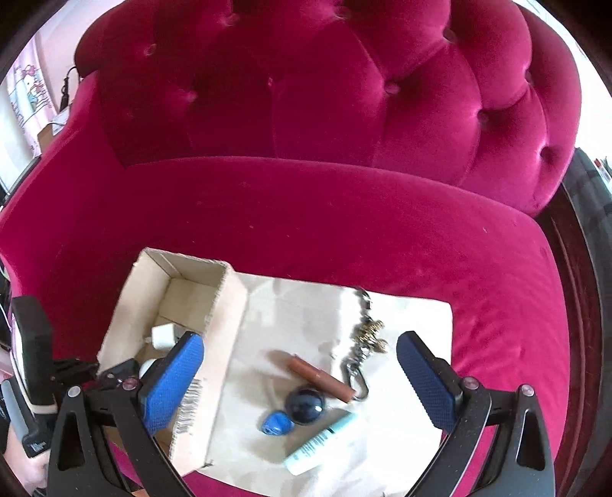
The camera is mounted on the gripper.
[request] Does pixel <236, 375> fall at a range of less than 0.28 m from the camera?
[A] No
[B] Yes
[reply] B
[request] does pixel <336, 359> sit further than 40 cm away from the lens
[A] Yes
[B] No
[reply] B
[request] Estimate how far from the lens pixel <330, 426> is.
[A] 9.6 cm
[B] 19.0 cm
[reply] B
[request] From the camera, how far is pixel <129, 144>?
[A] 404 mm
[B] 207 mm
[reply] A
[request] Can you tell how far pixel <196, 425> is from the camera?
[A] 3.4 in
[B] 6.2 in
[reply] B
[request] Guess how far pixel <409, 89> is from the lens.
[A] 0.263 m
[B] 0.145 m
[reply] A
